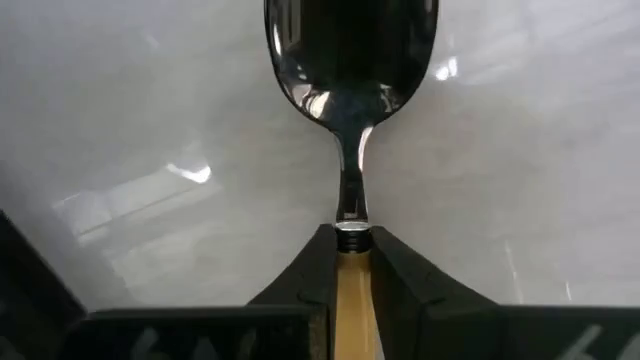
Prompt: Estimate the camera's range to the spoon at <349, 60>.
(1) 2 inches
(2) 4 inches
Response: 2

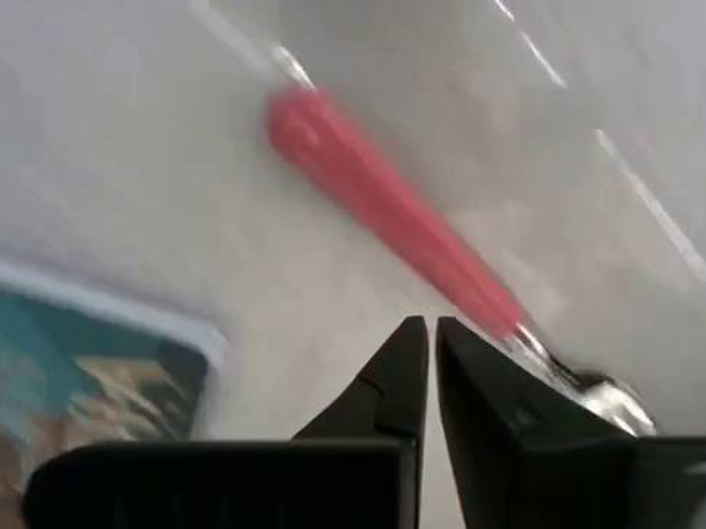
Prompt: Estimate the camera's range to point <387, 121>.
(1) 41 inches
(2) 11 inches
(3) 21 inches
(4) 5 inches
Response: 4

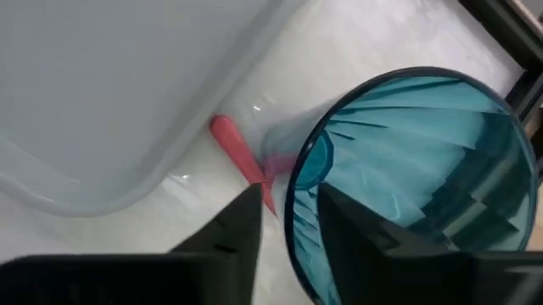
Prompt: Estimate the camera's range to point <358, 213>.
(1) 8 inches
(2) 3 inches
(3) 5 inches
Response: 2

